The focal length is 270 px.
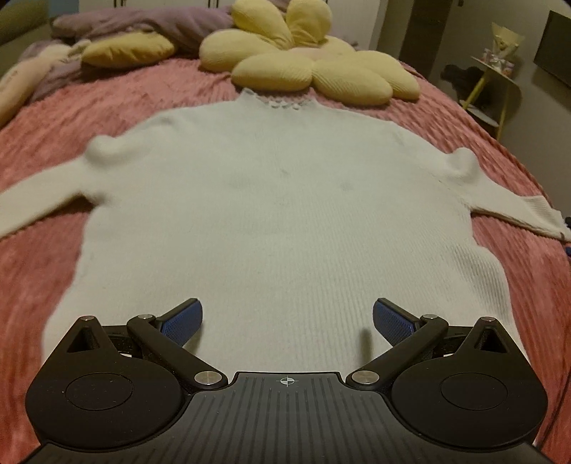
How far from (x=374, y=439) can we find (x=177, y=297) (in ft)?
0.50

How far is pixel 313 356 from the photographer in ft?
0.49

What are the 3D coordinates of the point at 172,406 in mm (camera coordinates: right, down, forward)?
(-26, 39, 48)

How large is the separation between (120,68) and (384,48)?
3.82 m

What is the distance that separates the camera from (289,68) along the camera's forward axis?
41.2 centimetres

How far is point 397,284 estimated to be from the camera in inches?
7.57

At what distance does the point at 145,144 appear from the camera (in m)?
0.28

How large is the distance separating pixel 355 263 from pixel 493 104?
7.960 feet

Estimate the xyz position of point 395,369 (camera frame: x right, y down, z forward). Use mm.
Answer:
(30, 37, 63)

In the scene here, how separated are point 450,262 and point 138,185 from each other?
30.4 cm

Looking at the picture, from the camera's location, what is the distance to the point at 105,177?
234 millimetres

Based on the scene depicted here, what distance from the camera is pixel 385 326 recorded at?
12.1 cm

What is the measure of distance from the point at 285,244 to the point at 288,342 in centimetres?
7.7

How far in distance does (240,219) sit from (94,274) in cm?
12.7

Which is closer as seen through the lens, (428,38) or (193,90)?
(193,90)

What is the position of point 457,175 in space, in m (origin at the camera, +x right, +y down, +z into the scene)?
(0.227, -0.081, 0.296)

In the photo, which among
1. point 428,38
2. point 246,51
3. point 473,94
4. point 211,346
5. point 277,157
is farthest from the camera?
point 428,38

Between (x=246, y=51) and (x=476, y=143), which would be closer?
(x=476, y=143)

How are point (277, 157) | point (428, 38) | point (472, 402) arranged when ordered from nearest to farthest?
point (472, 402) < point (277, 157) < point (428, 38)

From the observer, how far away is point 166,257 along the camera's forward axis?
0.18 m

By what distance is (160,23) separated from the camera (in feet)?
1.67

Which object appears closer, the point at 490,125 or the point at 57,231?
the point at 57,231

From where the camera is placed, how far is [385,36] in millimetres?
2816
